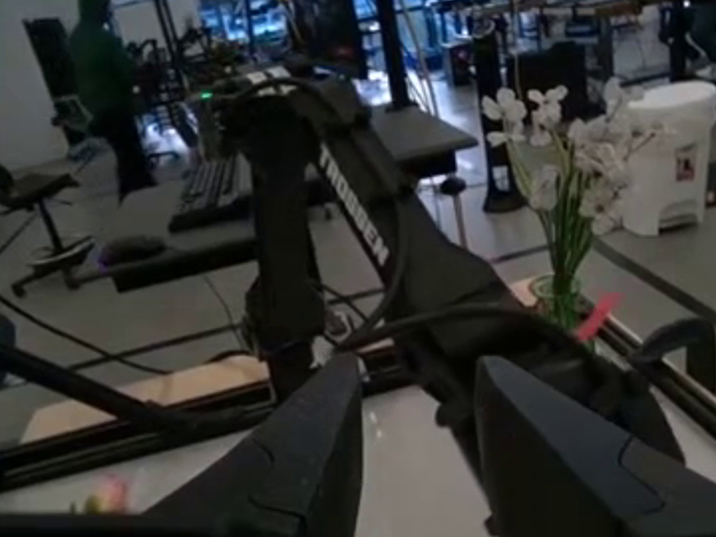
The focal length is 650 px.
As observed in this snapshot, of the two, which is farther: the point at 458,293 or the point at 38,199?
the point at 38,199

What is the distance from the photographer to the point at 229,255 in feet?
3.824

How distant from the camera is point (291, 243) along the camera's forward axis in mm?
607

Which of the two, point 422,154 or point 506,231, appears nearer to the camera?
point 422,154

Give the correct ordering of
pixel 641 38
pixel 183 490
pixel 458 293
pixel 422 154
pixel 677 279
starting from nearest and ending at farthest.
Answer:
pixel 183 490 → pixel 458 293 → pixel 422 154 → pixel 677 279 → pixel 641 38

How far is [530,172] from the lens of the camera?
56.2 cm

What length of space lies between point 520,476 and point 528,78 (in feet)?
16.389

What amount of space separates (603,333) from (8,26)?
5.784m

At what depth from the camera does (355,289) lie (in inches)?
109.59

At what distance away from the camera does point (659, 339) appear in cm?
69.0

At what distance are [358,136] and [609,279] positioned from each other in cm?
252.0

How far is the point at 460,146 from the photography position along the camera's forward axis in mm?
1232

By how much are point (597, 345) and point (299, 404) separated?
2.428 ft

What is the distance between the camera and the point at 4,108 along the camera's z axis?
211.24 inches

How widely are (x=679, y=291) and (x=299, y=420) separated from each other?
2746 mm

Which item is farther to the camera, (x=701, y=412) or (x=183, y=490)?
(x=701, y=412)

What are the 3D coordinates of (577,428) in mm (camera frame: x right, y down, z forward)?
(26, 19, 77)

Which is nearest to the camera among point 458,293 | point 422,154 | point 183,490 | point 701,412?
point 183,490

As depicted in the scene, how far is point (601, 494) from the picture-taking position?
61mm

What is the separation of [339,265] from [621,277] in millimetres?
1241

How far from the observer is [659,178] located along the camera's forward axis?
290.2cm

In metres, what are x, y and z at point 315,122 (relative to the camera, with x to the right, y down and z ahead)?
(-0.028, -0.097, 0.433)

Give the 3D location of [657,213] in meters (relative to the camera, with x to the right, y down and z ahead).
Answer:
(1.387, -0.254, 2.987)
